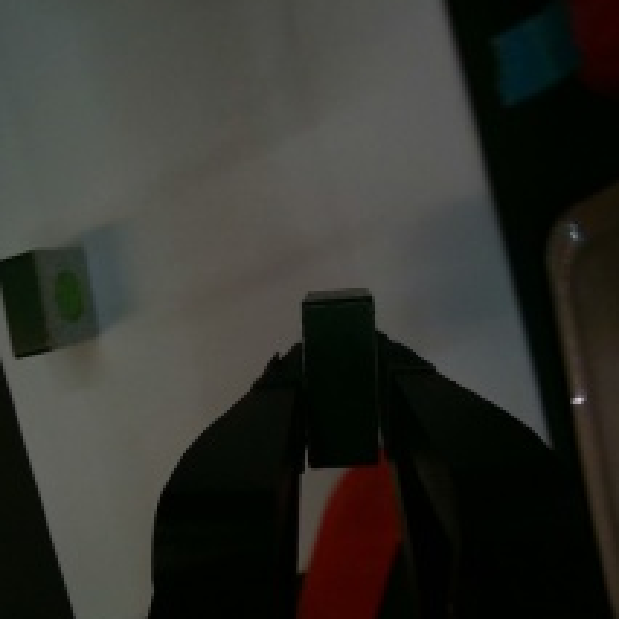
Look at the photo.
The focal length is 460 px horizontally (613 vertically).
**Question:** Work out how far the red knife at (x=347, y=556) is from the camera's viewpoint.
1. 85 cm
2. 23 cm
3. 12 cm
4. 44 cm
**Answer:** 2

**Question:** What's the distance from my viewpoint to point (x=434, y=62)?
1. 20 cm
2. 7 cm
3. 12 cm
**Answer:** 1

**Question:** depth of point (x=451, y=242)
1. 21 cm
2. 8 cm
3. 33 cm
4. 13 cm
**Answer:** 1

**Question:** From where this photo was taken, how far away is point (x=71, y=396)?
1. 26 cm
2. 14 cm
3. 7 cm
**Answer:** 1

**Question:** what is distance of point (x=483, y=306) to the camera
1. 3 cm
2. 10 cm
3. 21 cm
4. 5 cm
**Answer:** 3

